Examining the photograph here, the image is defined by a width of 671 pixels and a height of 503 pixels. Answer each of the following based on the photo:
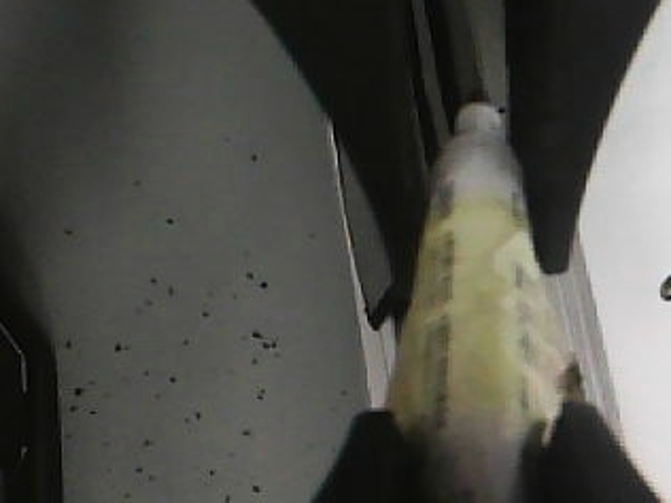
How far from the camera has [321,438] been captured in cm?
109.5

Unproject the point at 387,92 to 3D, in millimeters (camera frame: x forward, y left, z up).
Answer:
(130, -6, 20)

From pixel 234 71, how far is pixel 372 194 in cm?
106.4

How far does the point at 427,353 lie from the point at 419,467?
0.061ft

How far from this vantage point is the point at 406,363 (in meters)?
0.123

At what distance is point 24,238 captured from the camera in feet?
3.607

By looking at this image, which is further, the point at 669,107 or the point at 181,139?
the point at 181,139

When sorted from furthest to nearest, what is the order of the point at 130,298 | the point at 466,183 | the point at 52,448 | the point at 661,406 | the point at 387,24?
the point at 130,298 > the point at 52,448 > the point at 661,406 > the point at 466,183 > the point at 387,24

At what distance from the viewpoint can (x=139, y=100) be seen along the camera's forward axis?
1.156 m

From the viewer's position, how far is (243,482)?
1070mm

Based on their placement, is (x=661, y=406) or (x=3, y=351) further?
(x=3, y=351)

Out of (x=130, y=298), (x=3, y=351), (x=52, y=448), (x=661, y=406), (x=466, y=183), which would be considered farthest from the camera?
(x=130, y=298)

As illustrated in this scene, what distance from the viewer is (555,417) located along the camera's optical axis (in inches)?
4.42

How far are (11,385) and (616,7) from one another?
0.892 m

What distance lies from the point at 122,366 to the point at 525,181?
3.184ft

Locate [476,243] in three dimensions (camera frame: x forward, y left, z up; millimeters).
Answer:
(132, -18, 1)

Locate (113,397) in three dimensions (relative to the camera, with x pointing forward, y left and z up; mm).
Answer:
(1072, 214, -143)

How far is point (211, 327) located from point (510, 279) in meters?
0.992

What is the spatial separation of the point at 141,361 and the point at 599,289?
0.848m

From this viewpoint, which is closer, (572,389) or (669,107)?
(572,389)

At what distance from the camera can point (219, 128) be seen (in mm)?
1163

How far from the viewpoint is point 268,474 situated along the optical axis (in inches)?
42.41

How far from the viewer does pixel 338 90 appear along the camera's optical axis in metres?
0.130
